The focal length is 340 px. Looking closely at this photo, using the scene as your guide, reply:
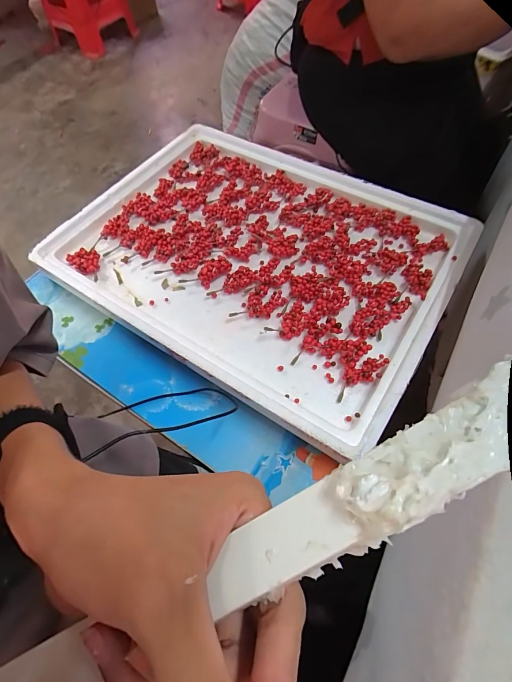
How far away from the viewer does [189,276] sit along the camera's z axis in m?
0.558

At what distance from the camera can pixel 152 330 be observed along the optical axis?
1.557ft

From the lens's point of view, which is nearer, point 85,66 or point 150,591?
point 150,591

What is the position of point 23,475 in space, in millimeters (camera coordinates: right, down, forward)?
(-101, 58, 149)

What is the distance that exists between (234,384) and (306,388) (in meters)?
0.097

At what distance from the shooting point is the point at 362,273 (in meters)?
0.544

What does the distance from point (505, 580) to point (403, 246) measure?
1.596 ft

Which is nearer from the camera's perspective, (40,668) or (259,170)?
(40,668)

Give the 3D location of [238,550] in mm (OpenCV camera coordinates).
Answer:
(-6, 80, 131)

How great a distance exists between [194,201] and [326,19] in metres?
0.405

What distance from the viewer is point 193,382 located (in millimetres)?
490

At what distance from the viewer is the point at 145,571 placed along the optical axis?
0.374 ft

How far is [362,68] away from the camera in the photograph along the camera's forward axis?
64.0cm

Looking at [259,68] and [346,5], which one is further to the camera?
[259,68]

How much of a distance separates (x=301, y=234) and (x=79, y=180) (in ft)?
4.524

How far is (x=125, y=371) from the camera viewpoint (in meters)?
0.508

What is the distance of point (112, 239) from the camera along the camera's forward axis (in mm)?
604

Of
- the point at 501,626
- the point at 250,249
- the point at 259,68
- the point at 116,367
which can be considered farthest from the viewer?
the point at 259,68

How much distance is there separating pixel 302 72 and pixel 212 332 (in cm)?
70.8

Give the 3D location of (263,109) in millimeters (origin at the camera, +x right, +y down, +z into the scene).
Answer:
(19, -571, 845)

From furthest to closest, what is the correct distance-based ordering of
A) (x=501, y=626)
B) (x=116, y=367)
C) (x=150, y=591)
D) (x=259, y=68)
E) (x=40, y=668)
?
(x=259, y=68)
(x=116, y=367)
(x=501, y=626)
(x=40, y=668)
(x=150, y=591)

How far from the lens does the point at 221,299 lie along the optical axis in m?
0.534

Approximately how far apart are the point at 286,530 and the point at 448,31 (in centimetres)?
74.2
